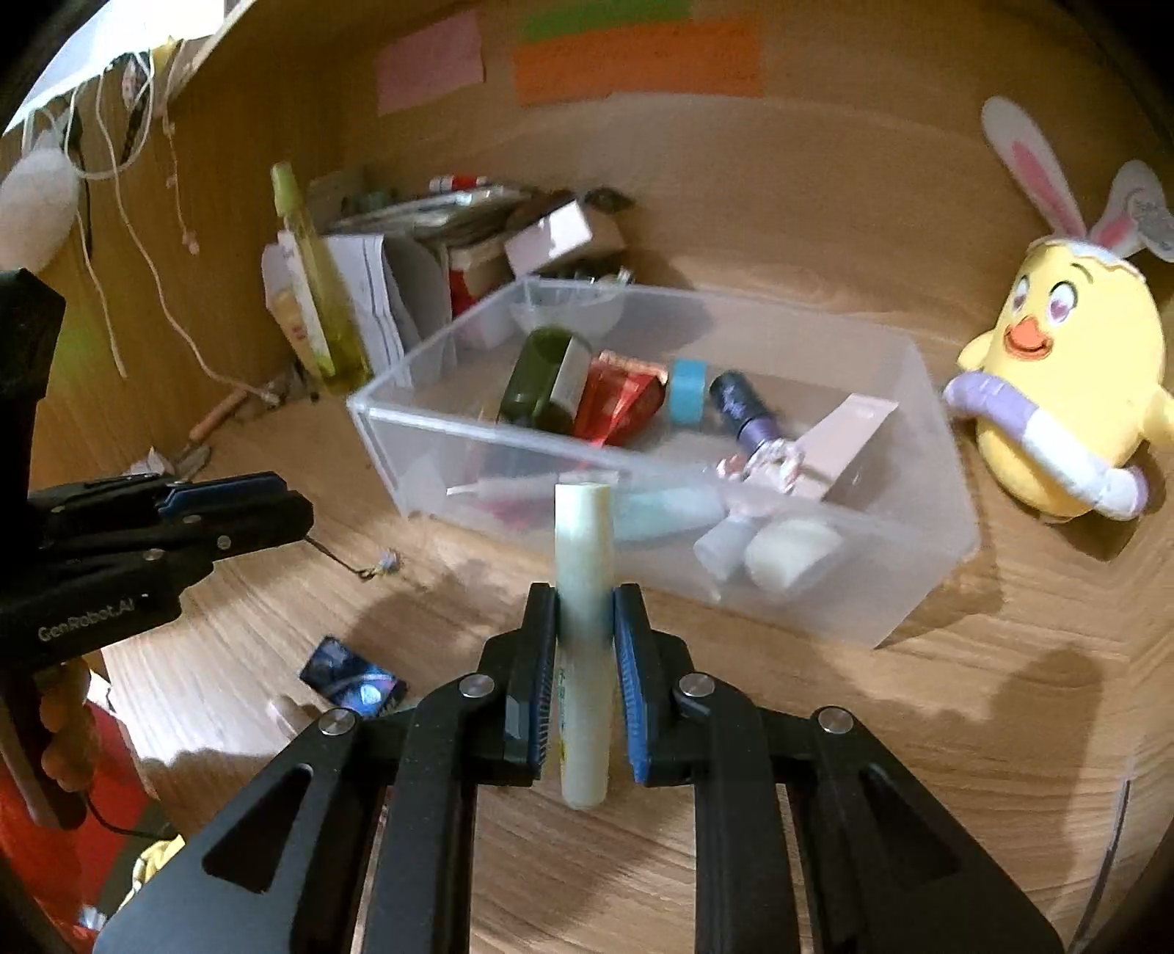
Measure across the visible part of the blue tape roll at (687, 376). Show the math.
Physical size ≈ 3.9 cm
Edge pixels: (685, 425), (688, 359)
Size in pixels = √((688 − 685)² + (425 − 359)²) = 66 px
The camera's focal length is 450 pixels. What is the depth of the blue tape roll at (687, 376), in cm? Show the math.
Depth = focal length × physical size / size in pixels = 450 × 3.9 / 66 = 26.6 cm
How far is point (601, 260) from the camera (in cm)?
33.8
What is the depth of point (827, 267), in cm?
28.3
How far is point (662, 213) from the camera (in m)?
0.318
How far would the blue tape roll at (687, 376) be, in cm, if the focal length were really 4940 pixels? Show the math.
Depth = focal length × physical size / size in pixels = 4940 × 3.9 / 66 = 291.9 cm
